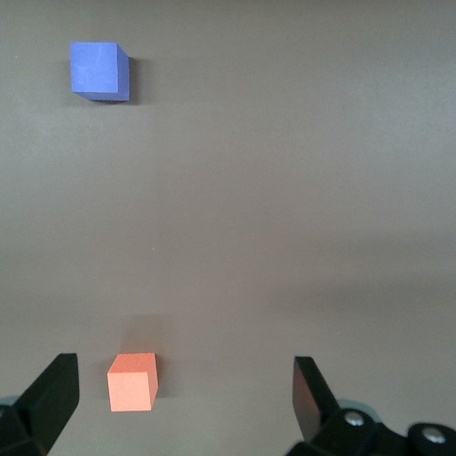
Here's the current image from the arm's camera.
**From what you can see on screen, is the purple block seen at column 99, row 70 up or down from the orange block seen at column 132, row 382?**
up

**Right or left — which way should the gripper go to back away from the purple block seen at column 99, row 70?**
right

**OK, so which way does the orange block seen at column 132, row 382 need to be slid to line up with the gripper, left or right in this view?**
right

